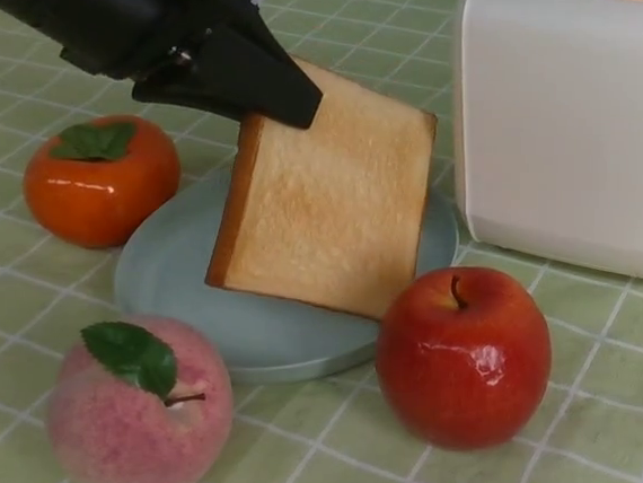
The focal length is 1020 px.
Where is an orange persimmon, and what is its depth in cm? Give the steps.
Position in the image: (104, 172)
Endpoints: (46, 229), (154, 124)
Size in pixels = √((154 - 46)² + (229 - 124)²) = 151 px
Physical size ≈ 8.4 cm
Distance = focal length × physical size / size in pixels = 1020 × 8.4 / 151 = 56.7 cm
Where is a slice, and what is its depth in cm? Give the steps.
Position in the image: (319, 234)
Endpoints: (305, 302), (354, 83)
Size in pixels = √((354 - 305)² + (302 - 83)²) = 224 px
Physical size ≈ 11.0 cm
Distance = focal length × physical size / size in pixels = 1020 × 11.0 / 224 = 50.1 cm
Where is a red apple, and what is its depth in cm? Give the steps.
Position in the image: (465, 352)
Endpoints: (463, 266), (463, 449)
Size in pixels = 449 - 266 = 183 px
Physical size ≈ 7.9 cm
Distance = focal length × physical size / size in pixels = 1020 × 7.9 / 183 = 44.0 cm
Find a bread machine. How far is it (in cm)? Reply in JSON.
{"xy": [606, 81], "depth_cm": 46.1}
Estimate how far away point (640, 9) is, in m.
0.45
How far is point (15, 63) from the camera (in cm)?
83.2
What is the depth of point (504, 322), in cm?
43.5
